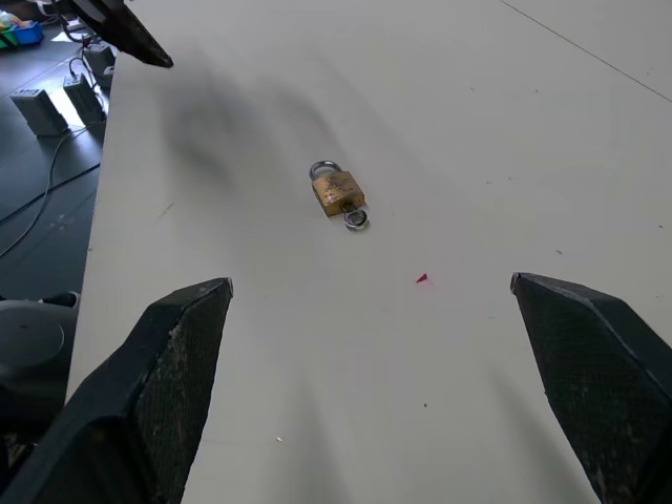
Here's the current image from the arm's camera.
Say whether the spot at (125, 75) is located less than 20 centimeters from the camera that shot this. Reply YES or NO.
NO
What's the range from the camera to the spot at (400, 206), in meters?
around 0.230 meters
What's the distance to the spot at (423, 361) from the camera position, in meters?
around 0.168 meters
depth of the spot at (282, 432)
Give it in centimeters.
around 15.7 centimeters
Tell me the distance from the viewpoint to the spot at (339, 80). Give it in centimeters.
around 32.9 centimeters
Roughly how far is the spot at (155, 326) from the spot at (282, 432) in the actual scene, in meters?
around 0.103 meters
